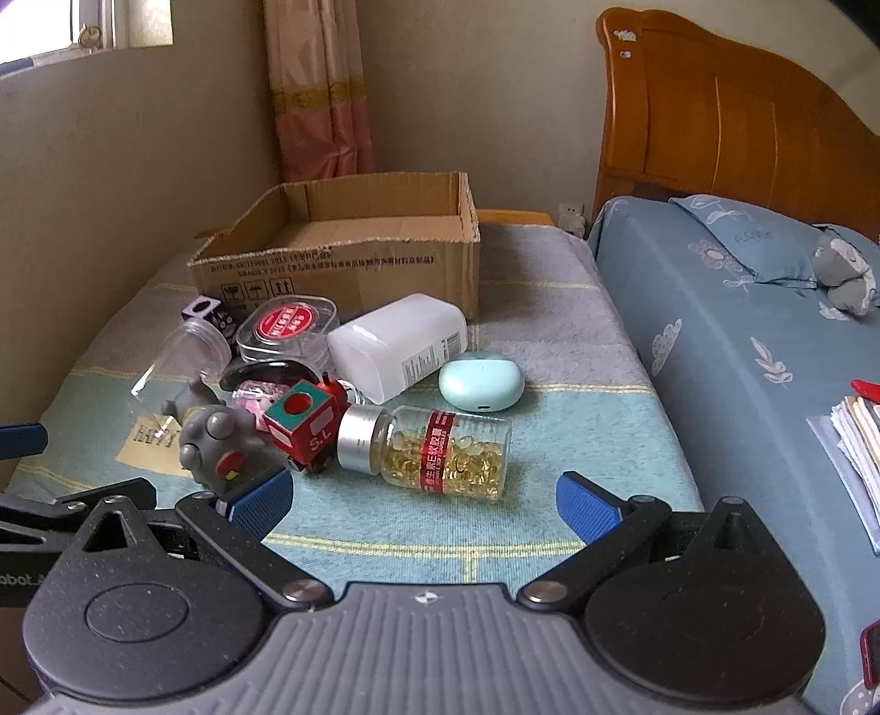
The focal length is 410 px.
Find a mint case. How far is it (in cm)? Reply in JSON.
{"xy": [482, 383], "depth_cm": 27.3}
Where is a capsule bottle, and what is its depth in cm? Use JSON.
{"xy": [435, 451], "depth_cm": 20.9}
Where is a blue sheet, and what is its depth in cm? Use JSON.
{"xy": [743, 341], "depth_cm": 51.5}
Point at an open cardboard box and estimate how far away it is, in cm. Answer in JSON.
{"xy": [352, 259], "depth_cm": 31.1}
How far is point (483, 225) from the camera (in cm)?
52.5
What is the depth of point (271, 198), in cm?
46.9
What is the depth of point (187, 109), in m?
0.53
